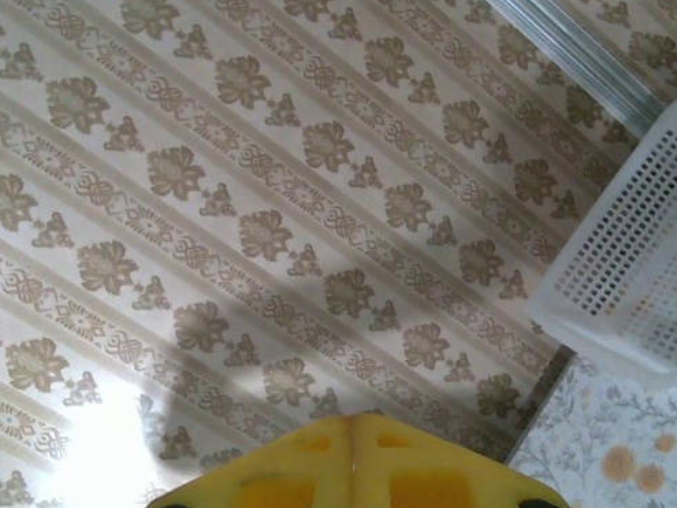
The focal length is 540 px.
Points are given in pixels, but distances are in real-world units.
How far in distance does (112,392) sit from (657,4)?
0.804 m

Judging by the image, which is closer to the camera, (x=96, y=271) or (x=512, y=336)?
(x=96, y=271)

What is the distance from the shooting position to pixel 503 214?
754 mm

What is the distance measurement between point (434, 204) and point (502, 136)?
0.140m

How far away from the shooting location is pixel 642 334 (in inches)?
24.64

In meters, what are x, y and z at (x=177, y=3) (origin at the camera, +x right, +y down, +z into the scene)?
(-0.197, -0.305, 0.641)

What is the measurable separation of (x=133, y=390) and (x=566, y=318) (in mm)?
546

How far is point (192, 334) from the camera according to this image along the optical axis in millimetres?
678

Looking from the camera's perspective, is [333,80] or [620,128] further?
[620,128]

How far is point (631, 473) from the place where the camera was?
1.782ft

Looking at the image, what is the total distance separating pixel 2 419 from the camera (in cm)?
63.8

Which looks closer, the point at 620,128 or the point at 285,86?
the point at 285,86

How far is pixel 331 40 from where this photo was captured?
2.246 feet

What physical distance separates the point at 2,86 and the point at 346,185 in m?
0.421

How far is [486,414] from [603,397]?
0.610ft

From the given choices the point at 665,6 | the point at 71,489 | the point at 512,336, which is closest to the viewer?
the point at 665,6

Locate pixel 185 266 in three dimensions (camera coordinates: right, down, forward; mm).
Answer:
(-191, 15, 670)

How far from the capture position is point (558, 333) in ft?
1.975

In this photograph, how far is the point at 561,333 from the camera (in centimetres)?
59.7

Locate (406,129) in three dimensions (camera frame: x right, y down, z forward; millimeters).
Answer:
(92, -168, 714)

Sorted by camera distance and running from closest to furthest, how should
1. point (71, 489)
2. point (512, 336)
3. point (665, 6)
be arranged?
point (665, 6), point (71, 489), point (512, 336)

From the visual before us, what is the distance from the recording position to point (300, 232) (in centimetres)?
69.6

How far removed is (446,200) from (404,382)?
0.258 metres
